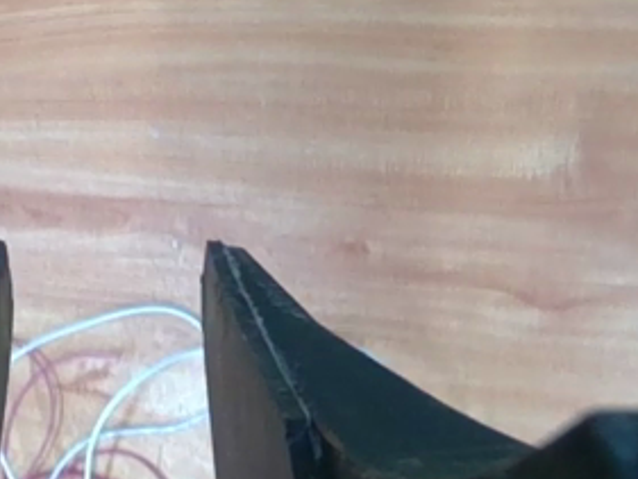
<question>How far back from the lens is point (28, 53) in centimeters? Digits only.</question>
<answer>35.7</answer>
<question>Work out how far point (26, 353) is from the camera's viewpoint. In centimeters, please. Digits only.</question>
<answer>36.6</answer>
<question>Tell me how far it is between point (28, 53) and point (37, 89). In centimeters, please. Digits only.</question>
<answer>1.5</answer>
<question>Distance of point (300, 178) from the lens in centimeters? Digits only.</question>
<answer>34.0</answer>
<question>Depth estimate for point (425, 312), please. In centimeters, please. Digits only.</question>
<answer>33.5</answer>
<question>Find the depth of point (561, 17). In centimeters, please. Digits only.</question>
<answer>32.0</answer>
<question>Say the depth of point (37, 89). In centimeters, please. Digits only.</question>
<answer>35.7</answer>
